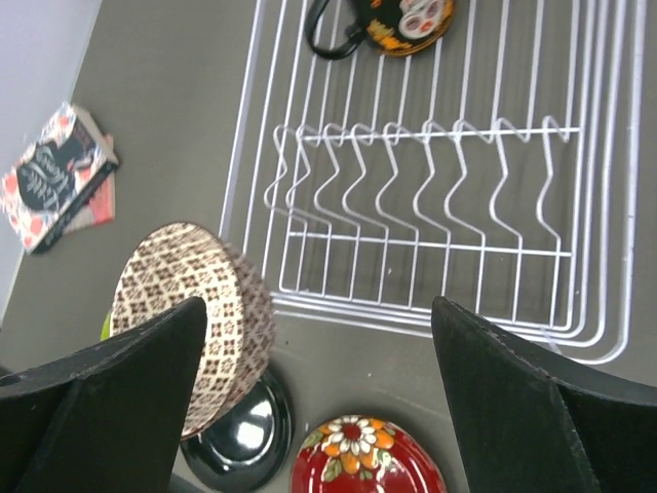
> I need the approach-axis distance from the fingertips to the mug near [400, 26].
322 millimeters
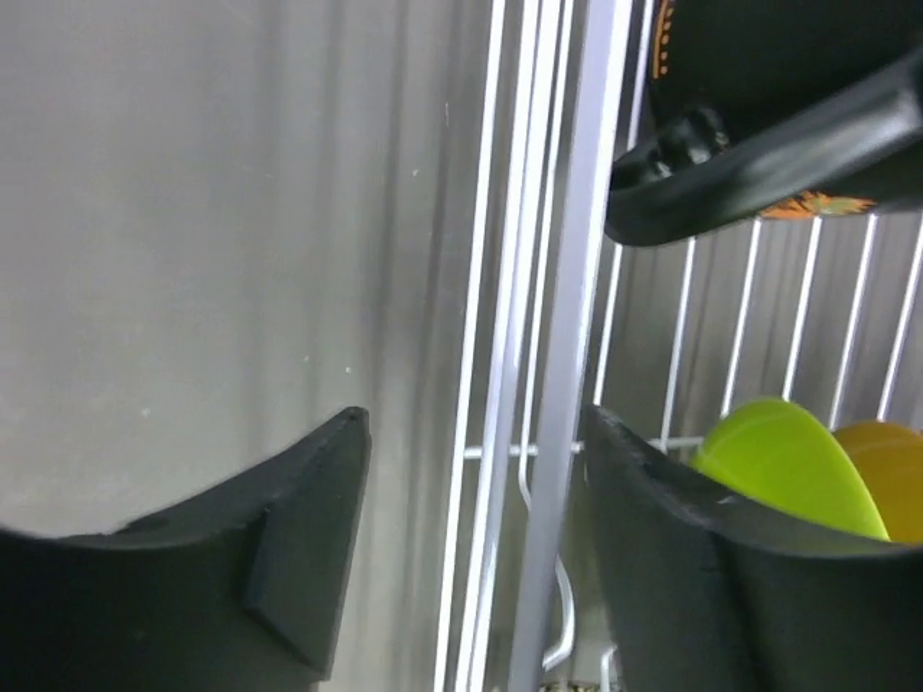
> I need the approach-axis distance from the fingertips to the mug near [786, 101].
66 millimeters
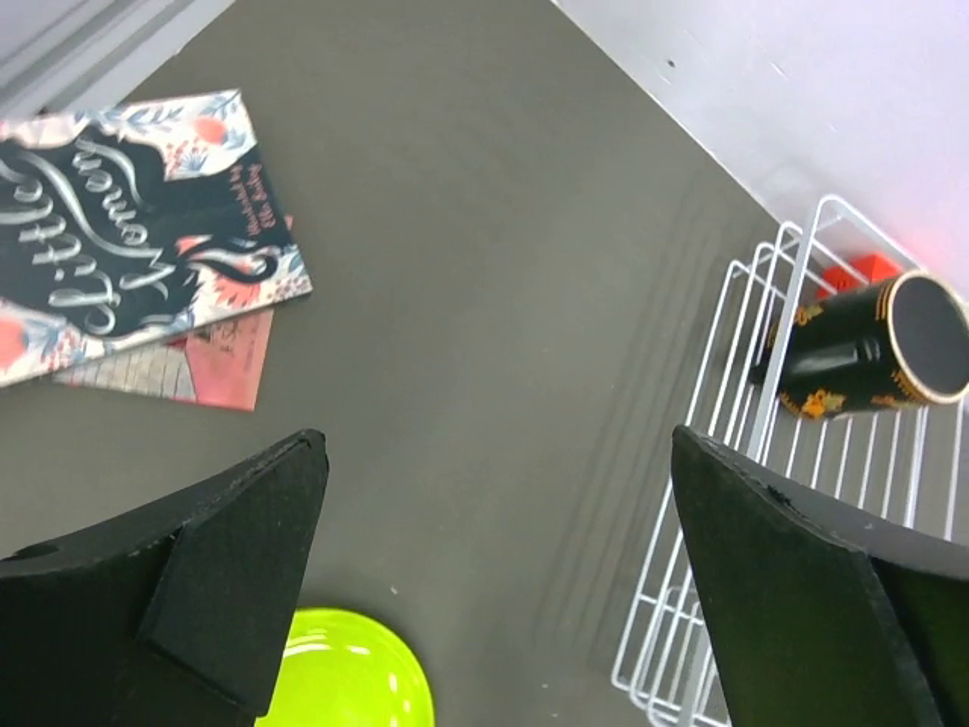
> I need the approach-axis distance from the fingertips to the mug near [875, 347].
203 millimeters
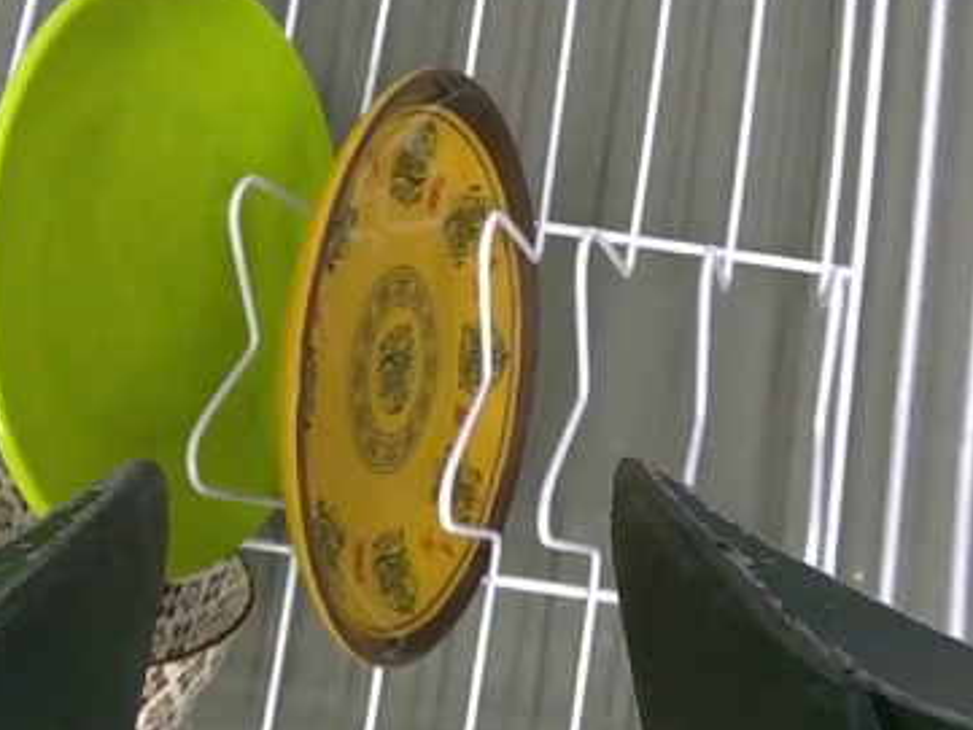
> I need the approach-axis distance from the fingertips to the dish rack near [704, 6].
242 millimeters
